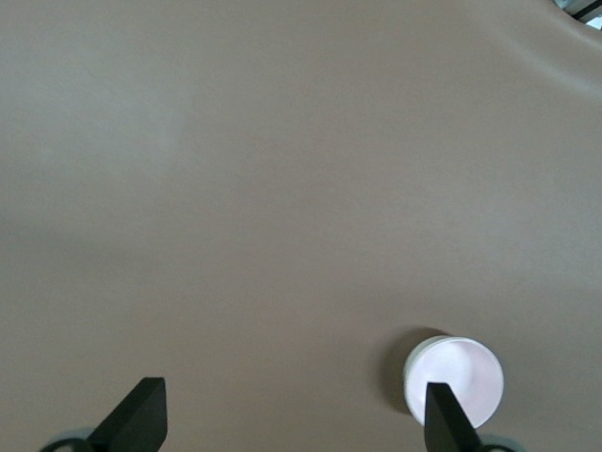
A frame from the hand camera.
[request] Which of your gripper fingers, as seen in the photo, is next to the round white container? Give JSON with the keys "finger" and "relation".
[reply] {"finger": "right", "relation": "overlapping the front of the container in view"}
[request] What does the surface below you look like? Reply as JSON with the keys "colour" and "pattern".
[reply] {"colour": "beige-brown", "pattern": "plain"}
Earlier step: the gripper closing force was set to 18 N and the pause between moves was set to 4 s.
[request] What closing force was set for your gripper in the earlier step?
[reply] 18 N
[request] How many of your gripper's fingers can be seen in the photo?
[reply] Two of your gripper's fingers can be seen.
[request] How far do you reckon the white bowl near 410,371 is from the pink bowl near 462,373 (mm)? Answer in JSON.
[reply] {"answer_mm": 72}
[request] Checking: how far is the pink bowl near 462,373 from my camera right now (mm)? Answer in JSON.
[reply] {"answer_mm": 526}
